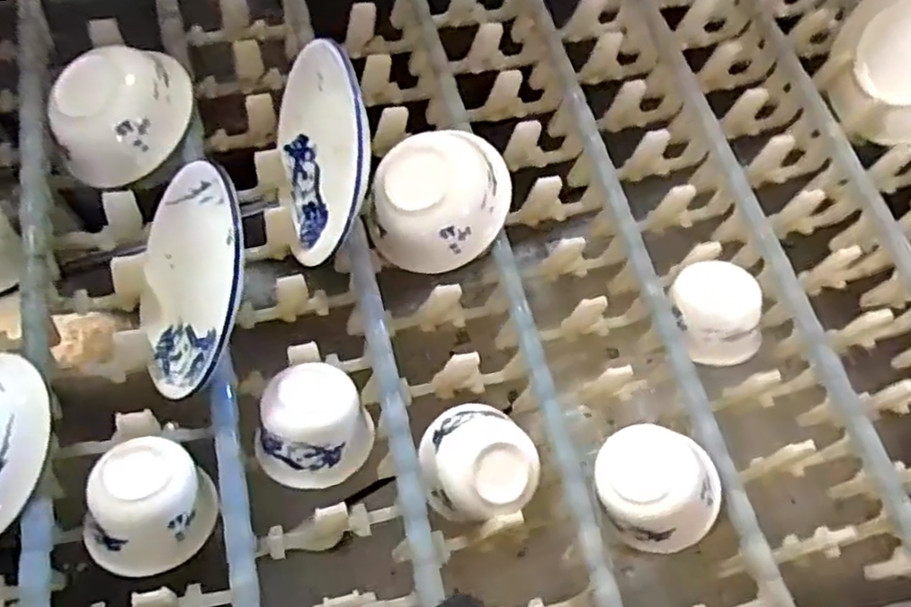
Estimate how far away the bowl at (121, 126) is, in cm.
50.9
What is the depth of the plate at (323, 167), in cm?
48.4
